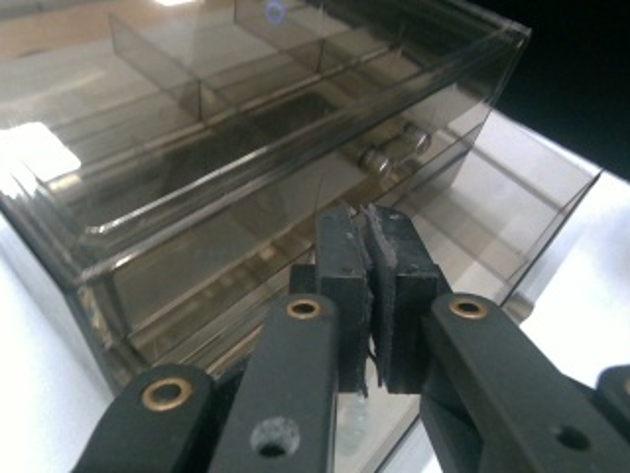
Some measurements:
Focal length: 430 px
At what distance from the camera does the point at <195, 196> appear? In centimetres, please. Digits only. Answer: 10.1
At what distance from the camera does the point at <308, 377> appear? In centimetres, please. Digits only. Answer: 5.9
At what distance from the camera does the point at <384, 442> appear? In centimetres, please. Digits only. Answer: 17.4
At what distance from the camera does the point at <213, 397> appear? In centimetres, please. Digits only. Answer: 6.1
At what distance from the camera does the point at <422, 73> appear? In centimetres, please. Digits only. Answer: 16.1
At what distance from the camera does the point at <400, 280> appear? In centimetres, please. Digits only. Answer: 7.8
